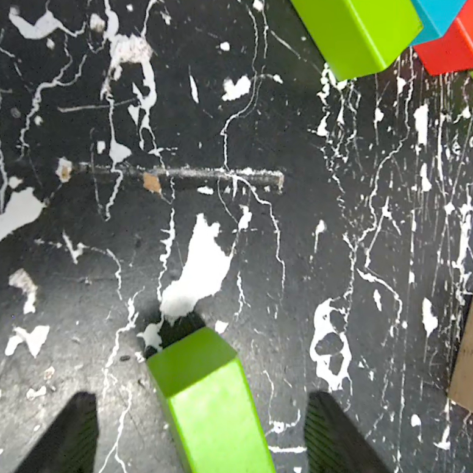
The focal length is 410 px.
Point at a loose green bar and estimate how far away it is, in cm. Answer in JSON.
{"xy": [213, 433], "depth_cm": 14.3}
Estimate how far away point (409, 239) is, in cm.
21.7
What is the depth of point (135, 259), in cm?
15.9
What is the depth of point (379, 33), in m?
0.164
